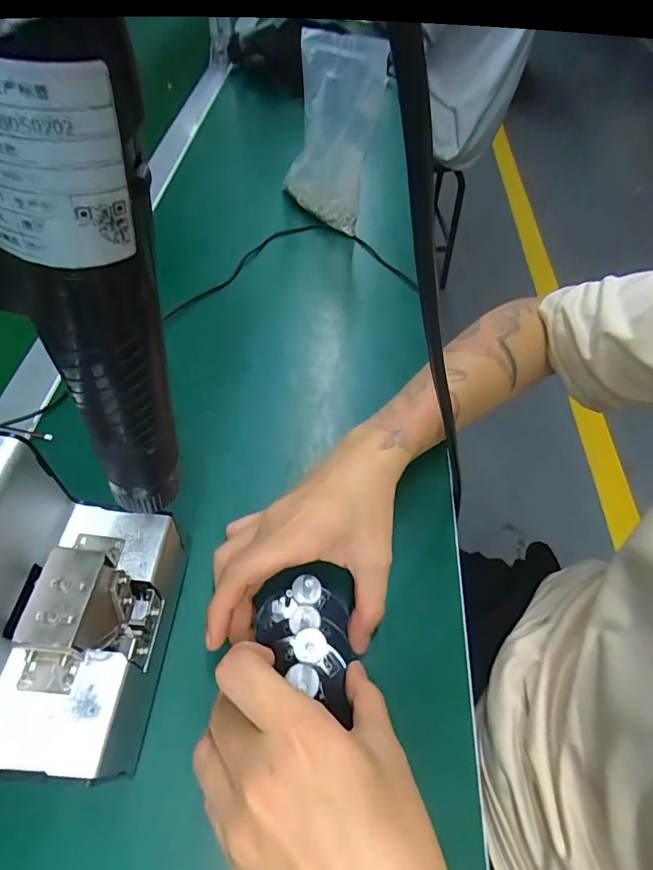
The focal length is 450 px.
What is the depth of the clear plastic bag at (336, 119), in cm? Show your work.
Endpoints: (351, 34), (328, 226)
Real span ≈ 23.4 cm
Apparent span = √((351 - 328)² + (226 - 34)²) = 193 px
Depth = focal length · real span / apparent span = 450 · 23.4 / 193 = 54.6 cm
